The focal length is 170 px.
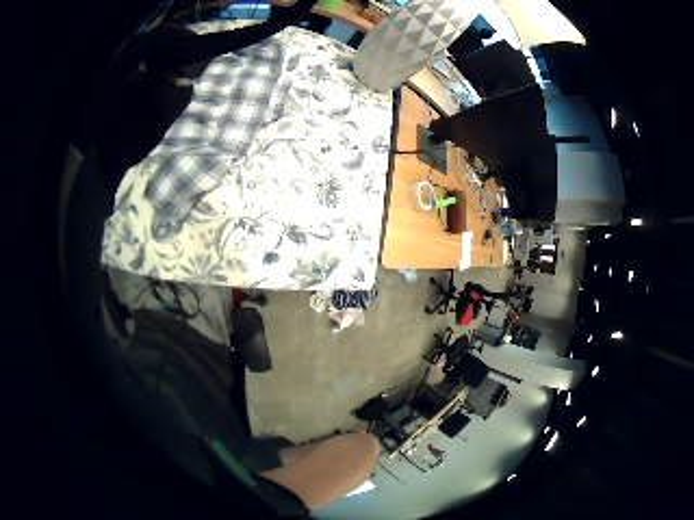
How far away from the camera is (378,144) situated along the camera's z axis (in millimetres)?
419

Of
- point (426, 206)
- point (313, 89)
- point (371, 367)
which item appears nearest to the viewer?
point (313, 89)

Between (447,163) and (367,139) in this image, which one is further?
(447,163)

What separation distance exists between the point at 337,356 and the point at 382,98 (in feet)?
6.676

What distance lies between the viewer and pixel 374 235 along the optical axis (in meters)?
0.430

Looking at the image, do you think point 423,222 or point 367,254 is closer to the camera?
point 367,254

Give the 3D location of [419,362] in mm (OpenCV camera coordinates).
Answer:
(1156, 2110, 2243)

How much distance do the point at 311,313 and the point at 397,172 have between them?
1350 mm

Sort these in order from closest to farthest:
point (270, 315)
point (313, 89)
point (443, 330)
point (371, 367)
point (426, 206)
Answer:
point (313, 89)
point (426, 206)
point (270, 315)
point (371, 367)
point (443, 330)

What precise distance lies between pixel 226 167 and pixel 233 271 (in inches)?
8.07

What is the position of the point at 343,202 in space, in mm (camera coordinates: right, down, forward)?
(-15, -80, 383)

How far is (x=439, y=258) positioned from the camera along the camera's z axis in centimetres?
65.5

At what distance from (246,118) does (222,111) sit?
2.26 inches

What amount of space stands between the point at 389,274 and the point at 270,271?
5.373ft

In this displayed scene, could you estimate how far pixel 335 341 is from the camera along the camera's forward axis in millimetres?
1512

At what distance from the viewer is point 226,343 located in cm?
42.9

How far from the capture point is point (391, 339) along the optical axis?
1.875 meters

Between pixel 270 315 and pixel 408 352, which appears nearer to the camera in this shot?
pixel 270 315

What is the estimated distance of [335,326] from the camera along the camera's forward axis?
1.486m

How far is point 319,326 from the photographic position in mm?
1433

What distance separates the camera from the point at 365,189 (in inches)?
16.02

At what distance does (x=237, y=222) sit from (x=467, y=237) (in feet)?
3.186

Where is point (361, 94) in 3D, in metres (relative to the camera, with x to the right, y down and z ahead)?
(0.029, -0.395, 0.371)
